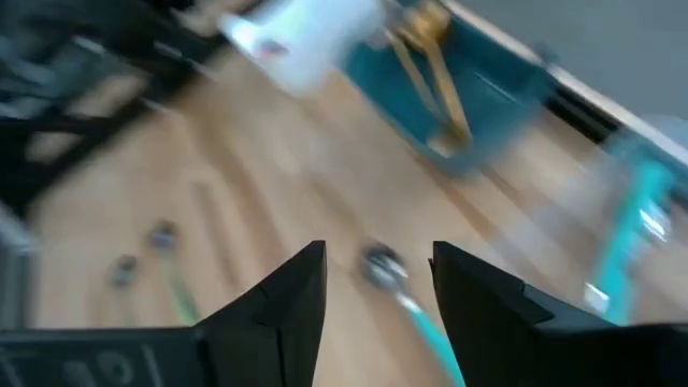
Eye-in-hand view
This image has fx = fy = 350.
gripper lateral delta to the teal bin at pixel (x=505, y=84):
Right by 16 centimeters.
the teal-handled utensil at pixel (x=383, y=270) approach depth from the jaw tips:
21 centimeters.
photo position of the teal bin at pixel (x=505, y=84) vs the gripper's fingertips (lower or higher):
Higher.
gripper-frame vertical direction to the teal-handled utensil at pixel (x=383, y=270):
Down.
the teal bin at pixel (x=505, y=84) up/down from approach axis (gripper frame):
Up by 3 centimeters.
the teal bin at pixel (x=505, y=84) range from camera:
38 centimeters.
